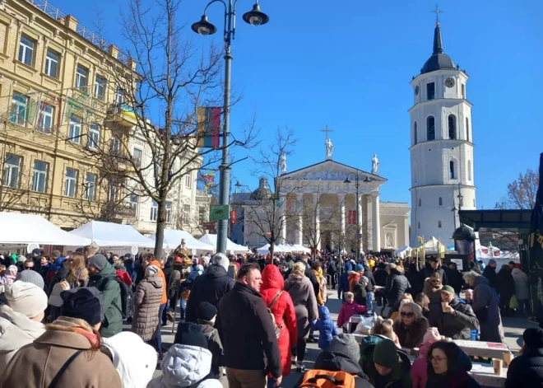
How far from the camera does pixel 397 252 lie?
116ft

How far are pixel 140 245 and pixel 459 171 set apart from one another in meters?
61.6

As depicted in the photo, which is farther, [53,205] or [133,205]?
[133,205]

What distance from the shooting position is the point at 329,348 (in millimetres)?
3146

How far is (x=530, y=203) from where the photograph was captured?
3612 centimetres

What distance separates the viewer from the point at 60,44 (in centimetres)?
2492

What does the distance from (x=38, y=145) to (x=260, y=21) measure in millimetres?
19548

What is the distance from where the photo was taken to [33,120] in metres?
21.6

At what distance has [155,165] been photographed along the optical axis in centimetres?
1049

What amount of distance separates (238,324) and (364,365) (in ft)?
4.24

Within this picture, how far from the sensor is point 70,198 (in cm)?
2586

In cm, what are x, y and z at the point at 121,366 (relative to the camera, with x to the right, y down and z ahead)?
(-108, 124, 288)

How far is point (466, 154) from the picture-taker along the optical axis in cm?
6631

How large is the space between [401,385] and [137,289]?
457 centimetres

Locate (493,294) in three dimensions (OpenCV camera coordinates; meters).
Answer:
(3.79, 1.72, 6.86)

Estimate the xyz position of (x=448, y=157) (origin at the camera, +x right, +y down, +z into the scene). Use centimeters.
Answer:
(2924, -597, 6606)

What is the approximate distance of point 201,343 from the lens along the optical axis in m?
3.18

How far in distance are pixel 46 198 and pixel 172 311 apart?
1666cm

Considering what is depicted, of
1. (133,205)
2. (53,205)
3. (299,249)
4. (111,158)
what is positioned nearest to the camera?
(111,158)

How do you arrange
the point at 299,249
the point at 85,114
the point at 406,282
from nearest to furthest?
the point at 406,282
the point at 85,114
the point at 299,249

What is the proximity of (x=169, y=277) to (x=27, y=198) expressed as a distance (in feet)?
53.0

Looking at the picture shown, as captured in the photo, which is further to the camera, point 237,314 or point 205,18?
point 205,18

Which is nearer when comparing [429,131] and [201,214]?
[201,214]
